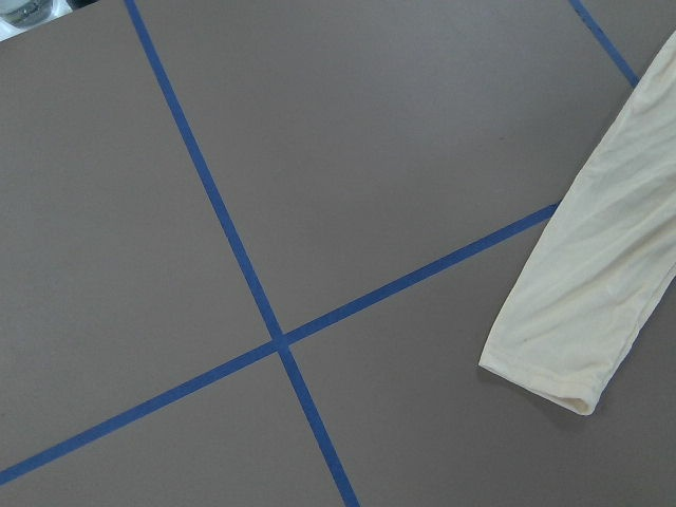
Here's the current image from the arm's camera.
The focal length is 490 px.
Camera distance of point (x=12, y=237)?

Approx. 436mm.

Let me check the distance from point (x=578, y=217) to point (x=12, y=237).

Approx. 498mm.

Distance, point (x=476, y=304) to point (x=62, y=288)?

Approx. 353mm.

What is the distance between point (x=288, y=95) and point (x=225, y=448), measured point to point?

Approx. 317mm.

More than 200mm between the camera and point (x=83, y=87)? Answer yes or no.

Yes.

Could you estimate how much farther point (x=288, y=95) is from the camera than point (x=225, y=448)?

Approx. 81mm.

